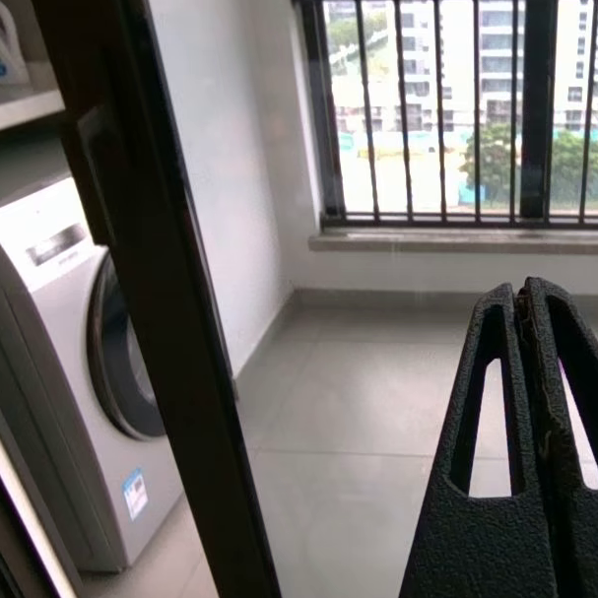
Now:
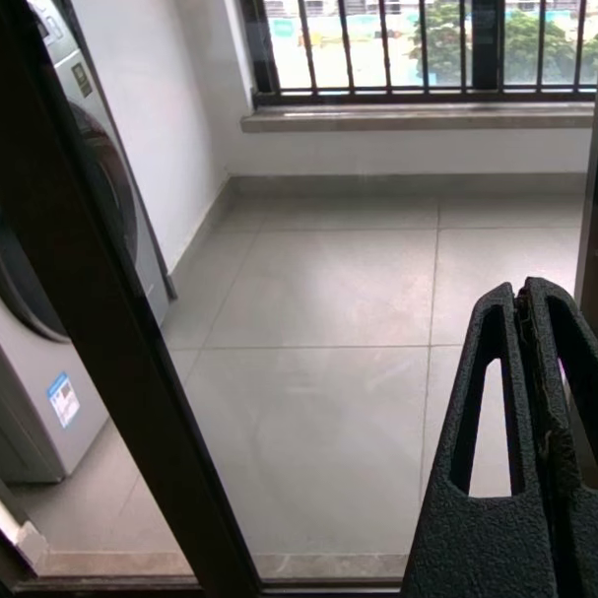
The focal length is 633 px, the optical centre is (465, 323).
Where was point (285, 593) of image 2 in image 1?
out of view
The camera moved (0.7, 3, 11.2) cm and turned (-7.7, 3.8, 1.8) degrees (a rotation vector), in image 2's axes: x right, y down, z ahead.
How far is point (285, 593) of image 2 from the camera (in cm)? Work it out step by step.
Match in image 1: out of view, so can't triangulate
Depth ≈ 103.3 cm
